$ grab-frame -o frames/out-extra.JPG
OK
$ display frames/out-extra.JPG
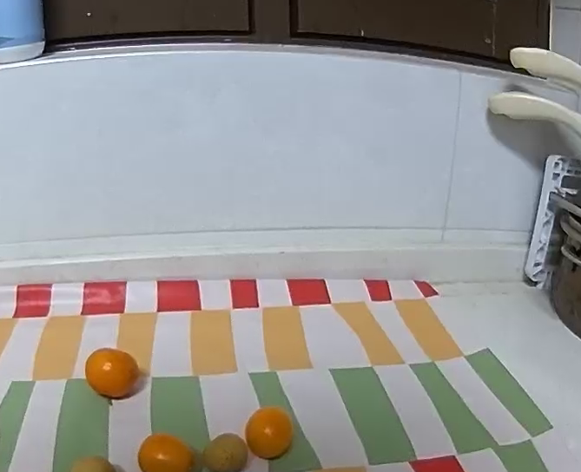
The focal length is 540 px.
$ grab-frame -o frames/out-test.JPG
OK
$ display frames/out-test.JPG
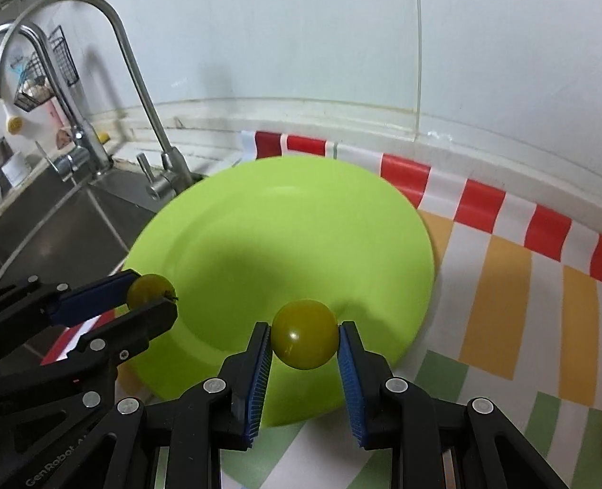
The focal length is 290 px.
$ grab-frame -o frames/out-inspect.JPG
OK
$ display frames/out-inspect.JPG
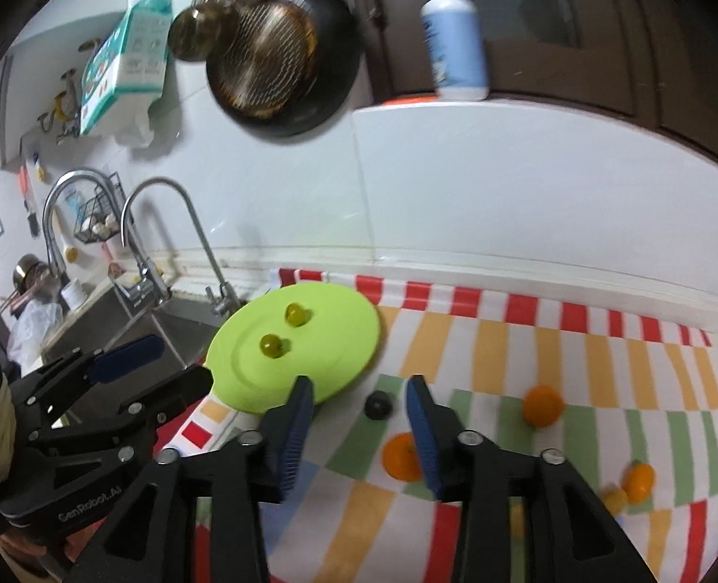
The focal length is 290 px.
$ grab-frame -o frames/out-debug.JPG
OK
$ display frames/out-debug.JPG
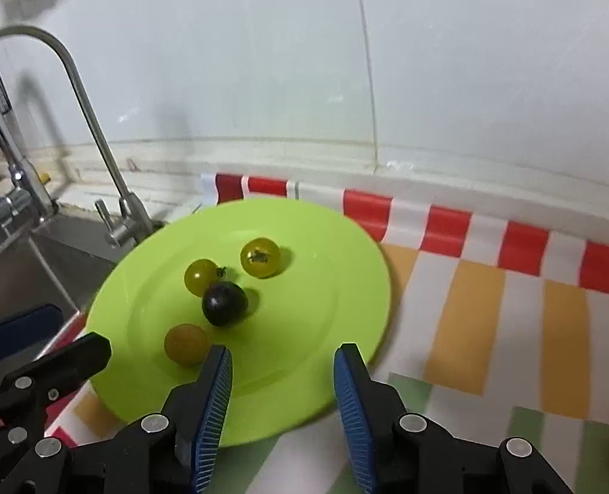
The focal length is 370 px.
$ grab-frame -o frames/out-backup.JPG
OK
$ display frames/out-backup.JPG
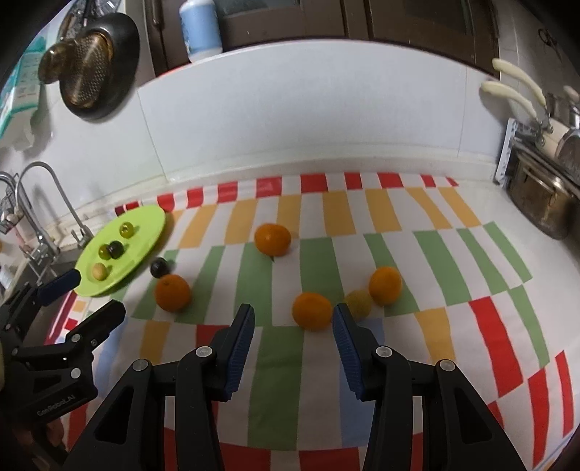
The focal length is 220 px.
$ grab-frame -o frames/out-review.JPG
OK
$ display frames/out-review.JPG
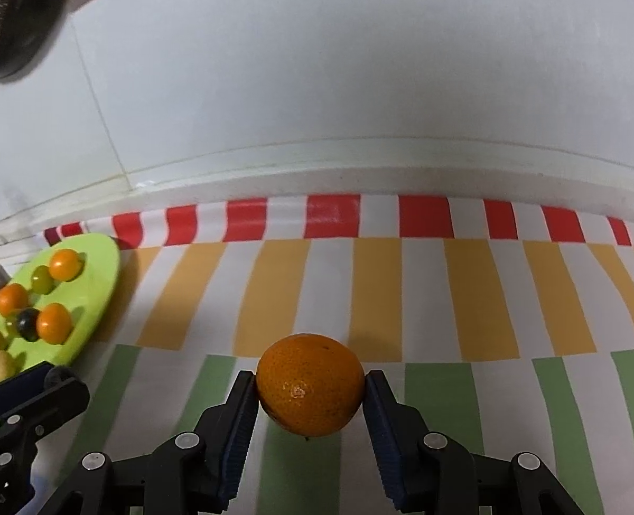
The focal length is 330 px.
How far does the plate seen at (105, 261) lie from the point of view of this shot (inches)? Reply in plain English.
9.8 in, roughly.

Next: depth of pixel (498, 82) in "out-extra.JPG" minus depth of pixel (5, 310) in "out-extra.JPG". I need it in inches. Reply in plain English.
Pixel (498, 82) in "out-extra.JPG" is 3.4 in farther back.

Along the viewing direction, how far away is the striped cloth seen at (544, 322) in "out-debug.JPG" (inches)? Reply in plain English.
8.1 in from the camera.

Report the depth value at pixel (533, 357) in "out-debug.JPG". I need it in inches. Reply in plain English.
About 7.4 in from the camera.

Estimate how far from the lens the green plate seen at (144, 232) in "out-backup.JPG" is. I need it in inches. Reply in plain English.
The green plate seen at (144, 232) in "out-backup.JPG" sits about 12.9 in away.

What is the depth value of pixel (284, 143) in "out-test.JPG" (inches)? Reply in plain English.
That's 11.0 in.

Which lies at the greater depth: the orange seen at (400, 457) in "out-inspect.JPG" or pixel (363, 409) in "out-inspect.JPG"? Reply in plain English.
Pixel (363, 409) in "out-inspect.JPG" sits farther back.

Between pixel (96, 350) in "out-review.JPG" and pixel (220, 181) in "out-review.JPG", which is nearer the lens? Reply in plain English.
Pixel (96, 350) in "out-review.JPG" is the nearer one.

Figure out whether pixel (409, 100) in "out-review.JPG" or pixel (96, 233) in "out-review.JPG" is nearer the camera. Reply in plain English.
That's pixel (409, 100) in "out-review.JPG".

